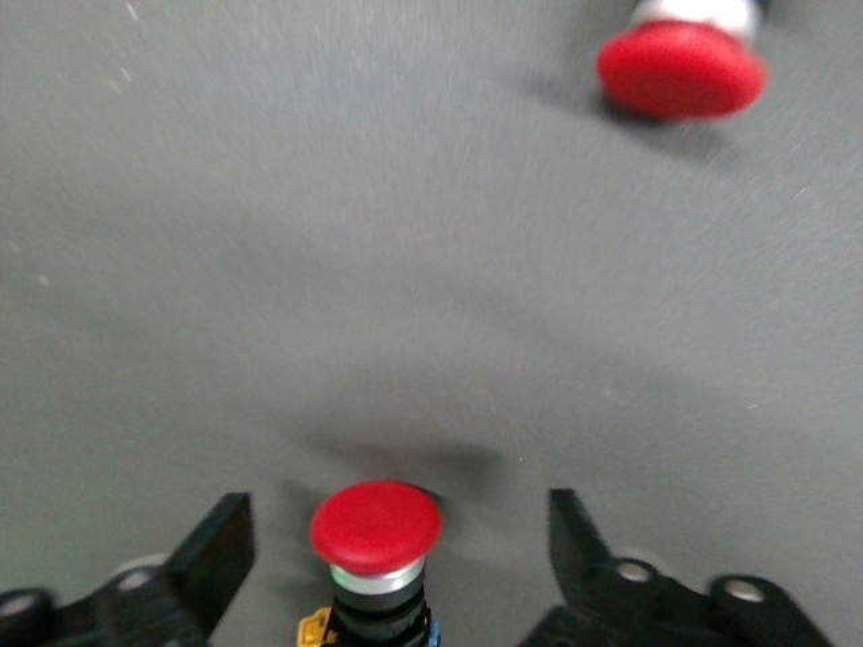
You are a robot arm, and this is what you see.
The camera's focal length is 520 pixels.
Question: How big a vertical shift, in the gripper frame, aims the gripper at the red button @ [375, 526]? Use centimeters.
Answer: 0.7 up

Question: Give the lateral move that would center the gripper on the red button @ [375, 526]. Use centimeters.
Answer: 0.7 left

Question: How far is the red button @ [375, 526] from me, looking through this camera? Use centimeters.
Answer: 14.8

